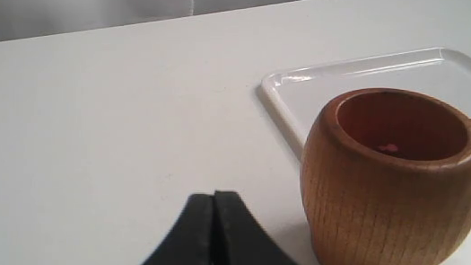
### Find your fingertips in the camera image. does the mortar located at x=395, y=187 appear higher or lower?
The mortar located at x=395, y=187 is higher in the camera image.

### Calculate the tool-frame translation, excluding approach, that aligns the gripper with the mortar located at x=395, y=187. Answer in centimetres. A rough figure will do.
Shift 9 cm to the right and 3 cm down.

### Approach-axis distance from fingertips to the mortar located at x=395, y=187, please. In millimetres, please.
94 mm more.

